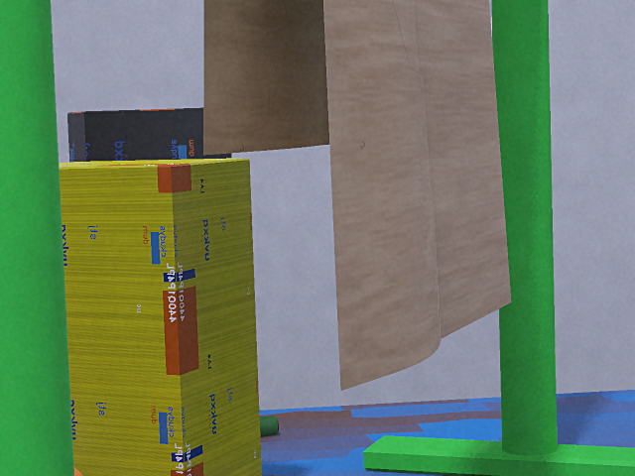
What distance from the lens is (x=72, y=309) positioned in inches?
22.18

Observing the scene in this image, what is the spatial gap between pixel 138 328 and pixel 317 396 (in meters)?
2.622

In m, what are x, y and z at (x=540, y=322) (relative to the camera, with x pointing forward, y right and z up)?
(0.665, 0.105, -0.040)

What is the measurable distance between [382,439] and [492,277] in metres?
0.218

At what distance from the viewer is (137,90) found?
3.178 metres

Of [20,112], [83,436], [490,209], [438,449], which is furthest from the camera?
[438,449]

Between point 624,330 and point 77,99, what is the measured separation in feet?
4.329

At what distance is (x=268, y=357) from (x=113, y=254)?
8.626ft

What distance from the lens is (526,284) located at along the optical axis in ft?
2.175

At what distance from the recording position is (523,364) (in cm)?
66.7

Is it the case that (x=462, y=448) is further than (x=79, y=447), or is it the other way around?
(x=462, y=448)

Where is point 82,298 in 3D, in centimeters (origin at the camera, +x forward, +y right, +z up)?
(56.1, -9.3, -2.4)

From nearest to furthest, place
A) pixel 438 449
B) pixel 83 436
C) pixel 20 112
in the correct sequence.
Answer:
1. pixel 20 112
2. pixel 83 436
3. pixel 438 449

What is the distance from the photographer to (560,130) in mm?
2985

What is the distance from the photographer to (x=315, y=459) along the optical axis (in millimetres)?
727

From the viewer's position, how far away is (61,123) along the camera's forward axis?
3.225m

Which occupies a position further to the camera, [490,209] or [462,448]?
[462,448]

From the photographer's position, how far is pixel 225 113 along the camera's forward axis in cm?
39.4

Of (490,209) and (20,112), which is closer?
(20,112)

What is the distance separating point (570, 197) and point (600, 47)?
32.2cm

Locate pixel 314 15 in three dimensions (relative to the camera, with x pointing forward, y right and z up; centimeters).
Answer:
(45.5, -0.1, 7.2)

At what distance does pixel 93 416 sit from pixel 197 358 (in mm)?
49

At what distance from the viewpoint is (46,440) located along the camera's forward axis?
248mm
